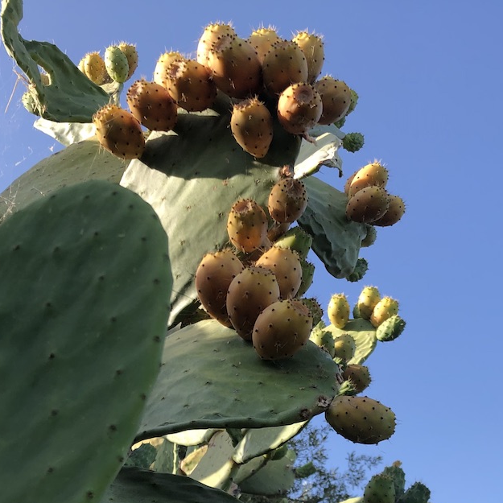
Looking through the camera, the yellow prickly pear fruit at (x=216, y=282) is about 944 millimeters away.
